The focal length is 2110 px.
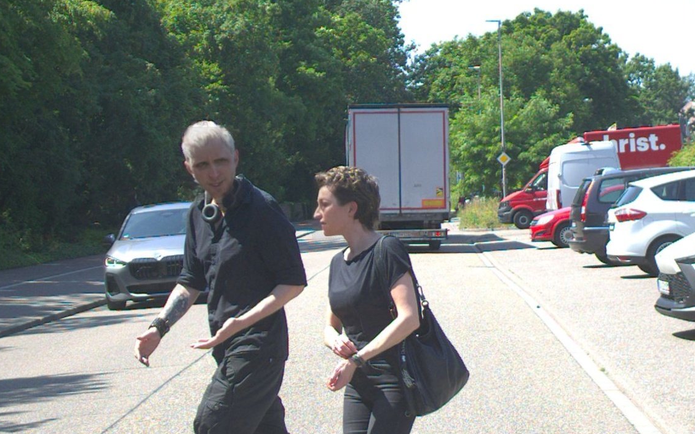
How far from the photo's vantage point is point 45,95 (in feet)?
172

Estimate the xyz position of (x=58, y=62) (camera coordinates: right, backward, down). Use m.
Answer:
(-7.18, -52.67, -3.83)

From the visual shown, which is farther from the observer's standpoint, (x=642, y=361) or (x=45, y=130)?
(x=45, y=130)

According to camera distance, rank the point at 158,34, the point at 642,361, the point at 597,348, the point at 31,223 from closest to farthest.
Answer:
the point at 642,361 < the point at 597,348 < the point at 31,223 < the point at 158,34

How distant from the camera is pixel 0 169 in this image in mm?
53527

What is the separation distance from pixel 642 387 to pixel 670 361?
1.98 metres

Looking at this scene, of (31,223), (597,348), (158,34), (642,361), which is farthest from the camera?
(158,34)

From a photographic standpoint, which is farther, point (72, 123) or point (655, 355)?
point (72, 123)

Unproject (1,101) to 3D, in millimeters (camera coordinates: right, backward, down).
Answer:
(-8205, -50319, -2723)

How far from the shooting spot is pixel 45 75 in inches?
2102

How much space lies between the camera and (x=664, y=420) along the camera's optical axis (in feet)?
47.1

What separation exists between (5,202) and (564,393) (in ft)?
115

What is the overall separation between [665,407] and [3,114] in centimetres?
3452

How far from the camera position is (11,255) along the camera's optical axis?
48.0m

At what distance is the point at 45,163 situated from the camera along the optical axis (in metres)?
55.1

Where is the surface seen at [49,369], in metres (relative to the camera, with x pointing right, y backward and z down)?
(-2.78, -19.73, 1.41)

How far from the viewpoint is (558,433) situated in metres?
13.5

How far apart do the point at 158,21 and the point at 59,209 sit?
20585 millimetres

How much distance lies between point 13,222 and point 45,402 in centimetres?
3619

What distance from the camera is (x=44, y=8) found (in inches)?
2001

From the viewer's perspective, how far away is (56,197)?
2193 inches

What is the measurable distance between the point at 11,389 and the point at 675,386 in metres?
5.57

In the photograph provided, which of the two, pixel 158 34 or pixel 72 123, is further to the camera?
pixel 158 34
